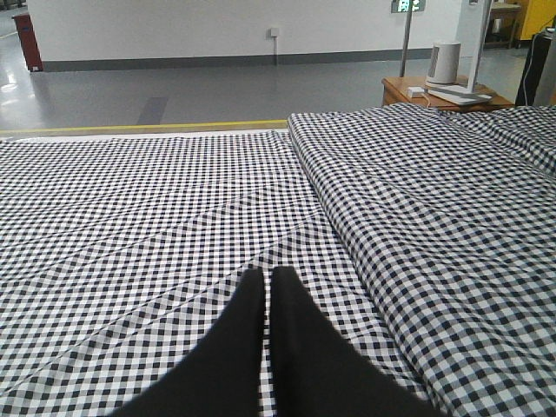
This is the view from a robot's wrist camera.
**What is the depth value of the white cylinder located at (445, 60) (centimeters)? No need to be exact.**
190

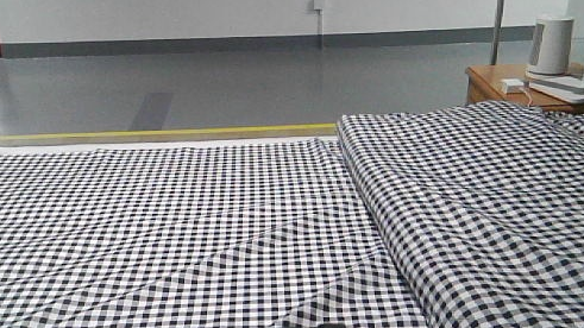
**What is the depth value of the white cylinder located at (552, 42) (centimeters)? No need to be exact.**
190

